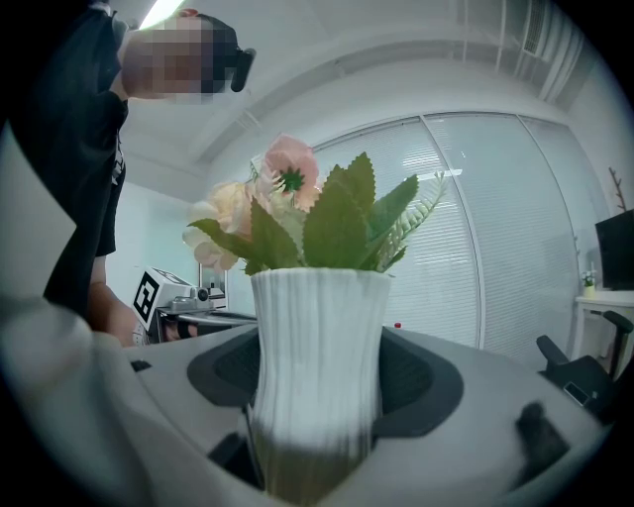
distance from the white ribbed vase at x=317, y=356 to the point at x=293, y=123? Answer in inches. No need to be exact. around 84 inches
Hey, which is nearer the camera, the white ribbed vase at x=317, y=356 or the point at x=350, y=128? the white ribbed vase at x=317, y=356
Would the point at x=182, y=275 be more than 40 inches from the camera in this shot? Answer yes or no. yes
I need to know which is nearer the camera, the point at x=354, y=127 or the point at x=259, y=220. the point at x=259, y=220
